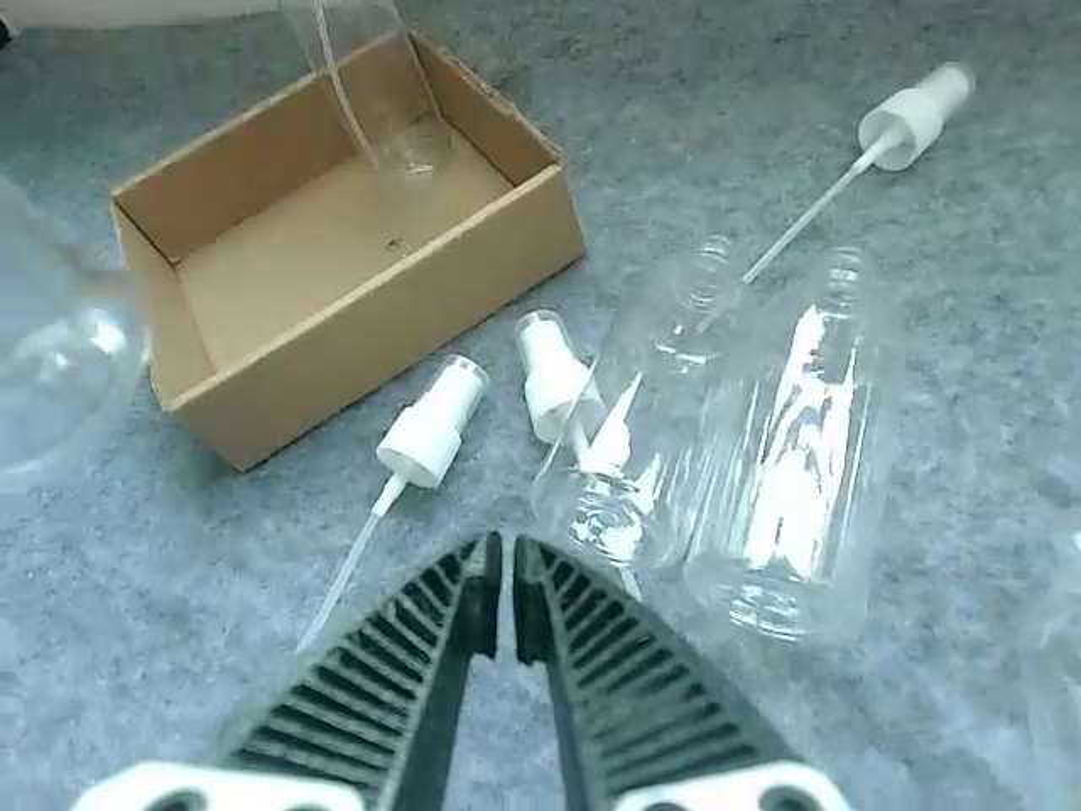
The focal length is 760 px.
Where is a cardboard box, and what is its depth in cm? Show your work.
Pixel: (379, 332)
Opposite edges: (152, 346), (520, 116)
Size in pixels = sqrt((520 - 152)^2 + (346 - 116)^2) = 434 px
Physical size ≈ 15.7 cm
Depth = focal length * physical size / size in pixels = 760 * 15.7 / 434 = 27.5 cm
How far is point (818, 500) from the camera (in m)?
0.210
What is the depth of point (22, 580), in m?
0.276
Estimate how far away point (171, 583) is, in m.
0.256
